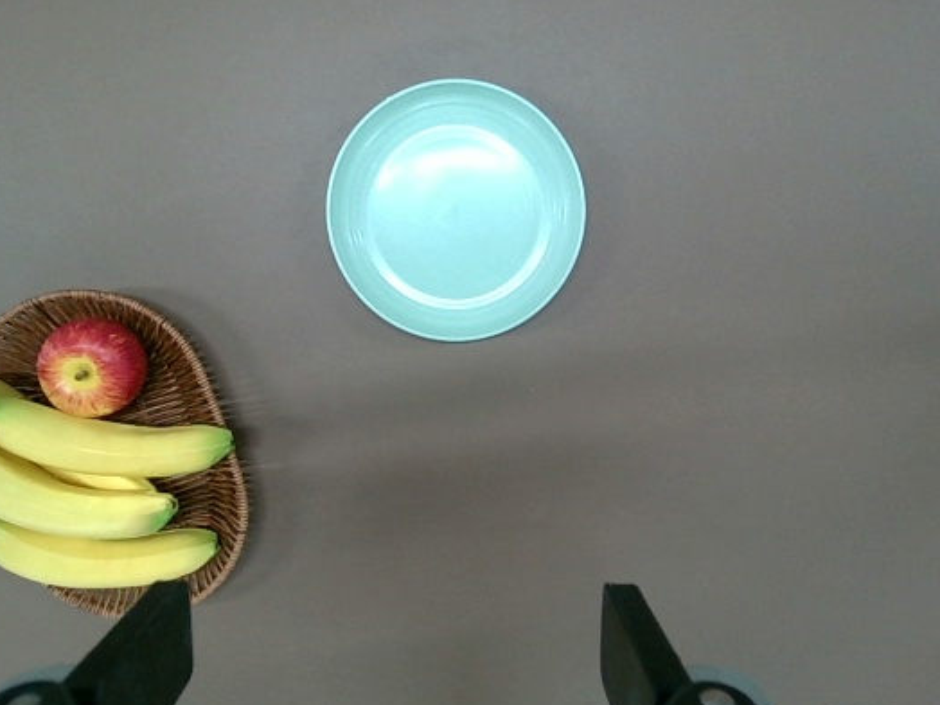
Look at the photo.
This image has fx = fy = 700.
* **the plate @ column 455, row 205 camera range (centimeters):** 55
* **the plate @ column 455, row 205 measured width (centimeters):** 20
